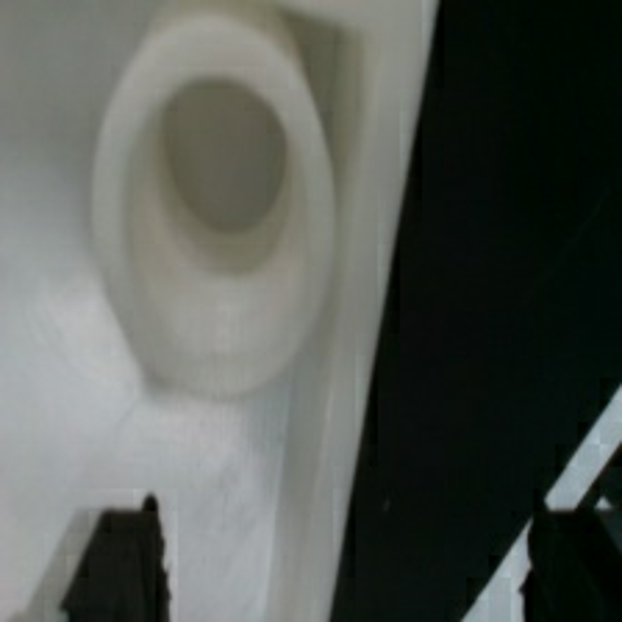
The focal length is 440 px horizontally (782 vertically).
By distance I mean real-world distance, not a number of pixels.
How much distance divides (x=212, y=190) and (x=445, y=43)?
0.049 metres

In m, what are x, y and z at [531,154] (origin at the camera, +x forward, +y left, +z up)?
(0.098, -0.048, 0.019)

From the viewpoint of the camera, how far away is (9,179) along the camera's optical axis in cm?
8.1

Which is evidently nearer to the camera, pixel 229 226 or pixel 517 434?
pixel 229 226

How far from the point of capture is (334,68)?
0.083 m

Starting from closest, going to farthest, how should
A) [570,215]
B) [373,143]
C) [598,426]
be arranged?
[373,143] < [570,215] < [598,426]

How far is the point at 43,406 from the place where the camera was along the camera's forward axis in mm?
94

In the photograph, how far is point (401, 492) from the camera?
0.400 feet

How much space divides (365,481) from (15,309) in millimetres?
84

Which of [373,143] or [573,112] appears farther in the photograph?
[573,112]

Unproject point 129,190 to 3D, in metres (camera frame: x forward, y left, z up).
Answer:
(0.062, 0.026, 0.009)

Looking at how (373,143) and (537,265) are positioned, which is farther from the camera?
(537,265)

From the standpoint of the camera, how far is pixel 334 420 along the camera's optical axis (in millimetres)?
74

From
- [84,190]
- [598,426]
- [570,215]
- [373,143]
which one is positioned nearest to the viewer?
[373,143]

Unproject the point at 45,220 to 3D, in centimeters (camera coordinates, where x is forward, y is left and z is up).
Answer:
(8.4, 5.1, 0.9)

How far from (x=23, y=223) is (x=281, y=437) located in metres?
0.058

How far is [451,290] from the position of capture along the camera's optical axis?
4.15 inches

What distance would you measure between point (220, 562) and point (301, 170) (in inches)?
2.86

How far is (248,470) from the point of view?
0.107 m

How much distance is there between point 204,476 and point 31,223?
0.047 metres

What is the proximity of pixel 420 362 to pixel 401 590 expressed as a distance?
0.047m

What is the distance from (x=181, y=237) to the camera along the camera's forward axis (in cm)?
7.7

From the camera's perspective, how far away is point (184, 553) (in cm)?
11.1
